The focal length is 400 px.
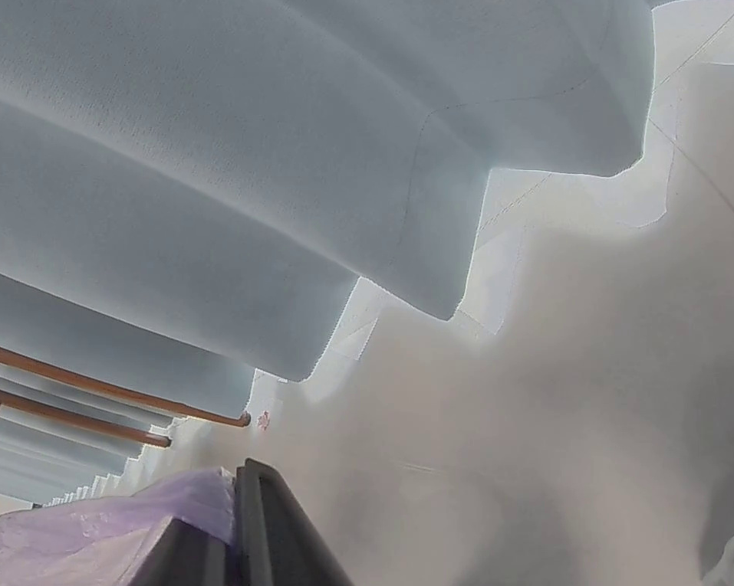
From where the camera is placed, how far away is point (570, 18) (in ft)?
0.56

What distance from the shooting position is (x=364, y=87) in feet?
0.86

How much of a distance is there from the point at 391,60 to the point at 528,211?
177 mm

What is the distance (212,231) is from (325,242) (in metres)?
0.15

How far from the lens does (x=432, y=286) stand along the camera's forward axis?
0.31 metres

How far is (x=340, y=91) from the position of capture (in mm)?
251

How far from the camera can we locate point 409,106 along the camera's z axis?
28.5 centimetres

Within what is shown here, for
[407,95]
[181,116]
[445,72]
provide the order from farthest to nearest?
1. [407,95]
2. [445,72]
3. [181,116]

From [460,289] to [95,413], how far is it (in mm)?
728

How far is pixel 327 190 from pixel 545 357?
0.20m

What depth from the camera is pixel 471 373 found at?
0.34 metres

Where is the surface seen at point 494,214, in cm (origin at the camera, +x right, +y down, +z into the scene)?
(12.0, -7.0, 37.3)

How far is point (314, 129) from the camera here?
241mm

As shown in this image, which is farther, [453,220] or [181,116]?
[453,220]

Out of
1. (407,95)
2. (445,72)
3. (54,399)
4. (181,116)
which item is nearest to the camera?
(181,116)

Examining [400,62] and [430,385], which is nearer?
[400,62]

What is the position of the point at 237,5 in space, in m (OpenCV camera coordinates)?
(-0.069, -0.177, 0.200)

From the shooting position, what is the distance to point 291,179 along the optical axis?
0.23 meters

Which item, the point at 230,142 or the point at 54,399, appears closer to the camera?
the point at 230,142

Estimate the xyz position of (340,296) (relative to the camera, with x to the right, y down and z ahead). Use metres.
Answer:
(-0.029, 0.004, 0.453)

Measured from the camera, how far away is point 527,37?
17.8 cm

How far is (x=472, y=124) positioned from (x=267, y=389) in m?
0.44

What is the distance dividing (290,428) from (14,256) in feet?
1.23
